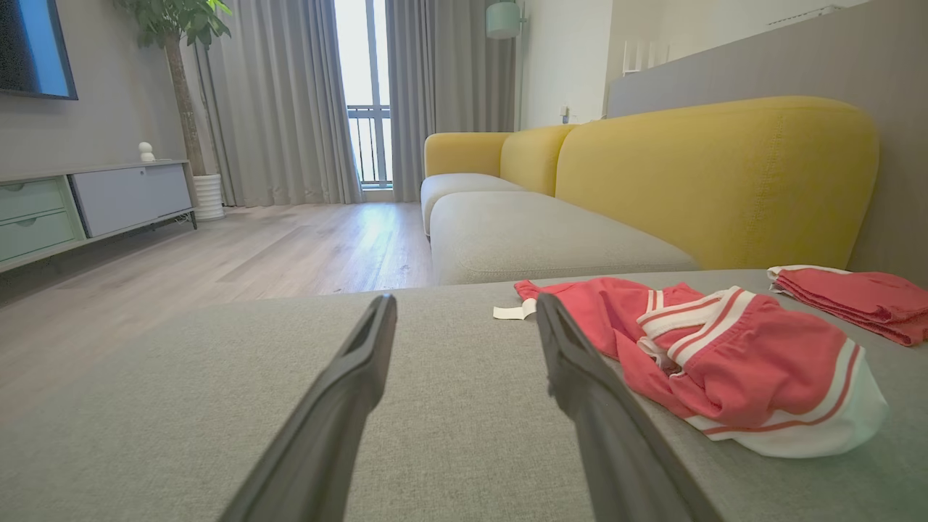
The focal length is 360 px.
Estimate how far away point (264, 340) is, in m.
0.37
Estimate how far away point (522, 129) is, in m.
3.40
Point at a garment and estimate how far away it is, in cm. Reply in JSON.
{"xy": [717, 354], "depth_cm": 22.8}
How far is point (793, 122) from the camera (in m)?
0.66
